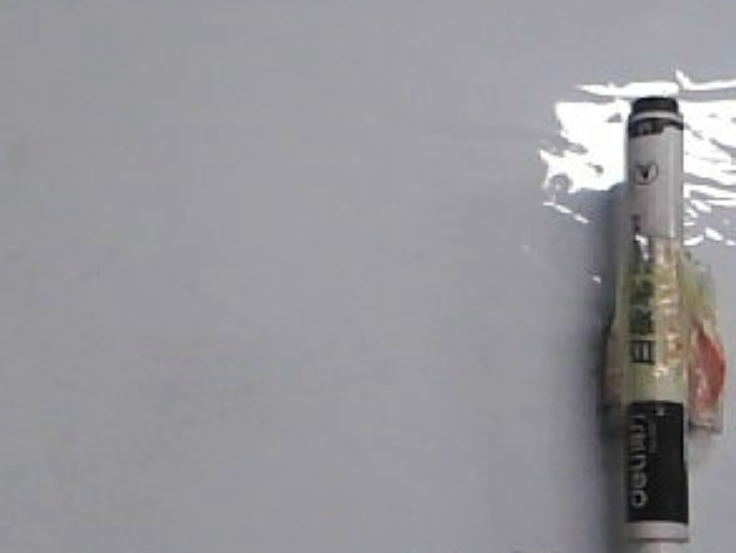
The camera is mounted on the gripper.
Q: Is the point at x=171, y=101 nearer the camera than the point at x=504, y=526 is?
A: no
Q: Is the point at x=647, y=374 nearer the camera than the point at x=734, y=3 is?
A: yes
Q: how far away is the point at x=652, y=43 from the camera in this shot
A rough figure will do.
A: 14 in
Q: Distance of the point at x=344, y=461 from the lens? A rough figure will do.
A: 12 in
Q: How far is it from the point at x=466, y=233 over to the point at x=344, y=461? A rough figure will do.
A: 3 in
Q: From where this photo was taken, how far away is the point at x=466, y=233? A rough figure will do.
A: 13 in
